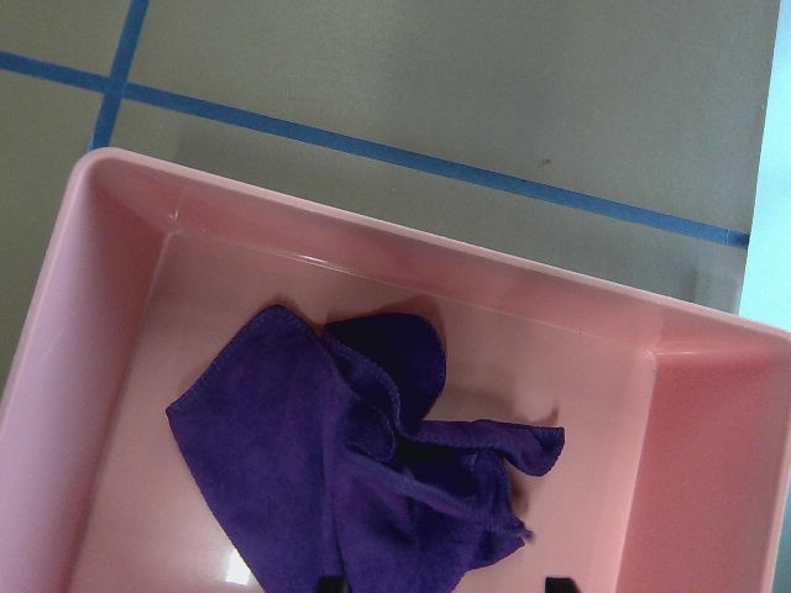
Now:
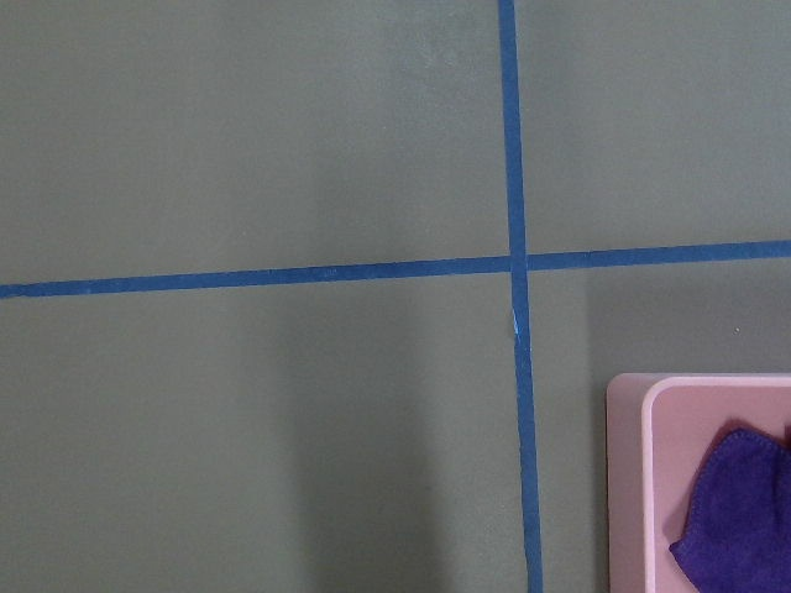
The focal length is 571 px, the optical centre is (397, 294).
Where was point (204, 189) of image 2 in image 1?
out of view
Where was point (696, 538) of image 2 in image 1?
[194, 402]
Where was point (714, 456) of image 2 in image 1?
[247, 328]
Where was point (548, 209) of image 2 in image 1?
[164, 44]
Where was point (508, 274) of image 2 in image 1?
[101, 95]
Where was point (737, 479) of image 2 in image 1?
[264, 357]
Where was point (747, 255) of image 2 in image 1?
[343, 146]
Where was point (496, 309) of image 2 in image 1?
[76, 127]
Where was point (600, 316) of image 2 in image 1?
[182, 165]
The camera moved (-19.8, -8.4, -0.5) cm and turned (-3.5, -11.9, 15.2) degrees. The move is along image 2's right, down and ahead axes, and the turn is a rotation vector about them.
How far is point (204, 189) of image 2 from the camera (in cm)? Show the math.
Same point in image 1: out of view, so can't triangulate
Depth by eye: about 38.3 cm
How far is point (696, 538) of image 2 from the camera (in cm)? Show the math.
Same point in image 1: (194, 402)
Lens distortion: small
With the camera's turn undone = (194, 402) rotated by (3.5, 11.9, -15.2) degrees = (349, 394)
Shift in x = 349 - 696 = -347 px
Pixels from centre = 349 - 397 = -48 px
Depth = (focal length * move right - pixels from centre * move ahead) / shift = (571 * (-19.8) - (-48) * (-0.5)) / (-347) = (-11305.8 - 24) / (-347) = -11329.8 / (-347) = 32.7 cm
